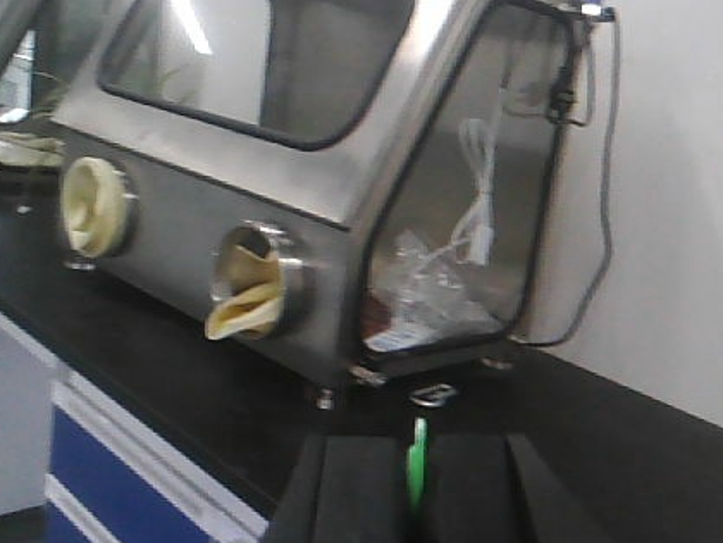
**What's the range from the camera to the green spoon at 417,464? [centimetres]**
Approx. 10.9 centimetres.

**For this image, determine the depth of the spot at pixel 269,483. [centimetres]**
Approx. 84.1 centimetres.

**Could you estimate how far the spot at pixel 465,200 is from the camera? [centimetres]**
Approx. 119.0 centimetres.

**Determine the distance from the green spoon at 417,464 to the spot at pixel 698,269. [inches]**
Approx. 48.8 inches.

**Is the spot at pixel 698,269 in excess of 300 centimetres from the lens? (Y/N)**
N.

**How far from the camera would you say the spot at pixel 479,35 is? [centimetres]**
Approx. 104.0 centimetres.

